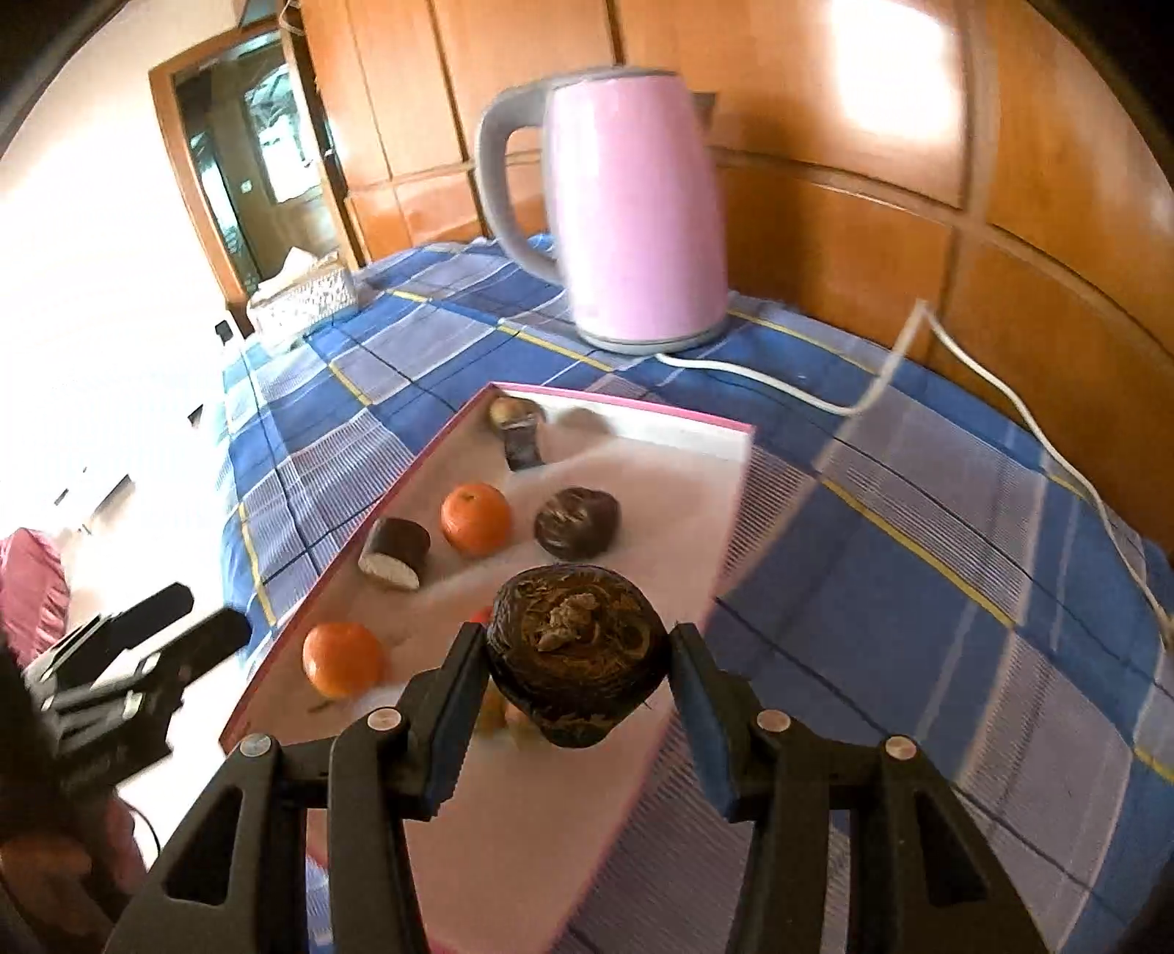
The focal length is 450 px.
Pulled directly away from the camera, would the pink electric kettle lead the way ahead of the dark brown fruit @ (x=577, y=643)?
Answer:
yes
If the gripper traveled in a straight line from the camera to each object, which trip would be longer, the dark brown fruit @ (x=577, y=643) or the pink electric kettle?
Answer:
the pink electric kettle
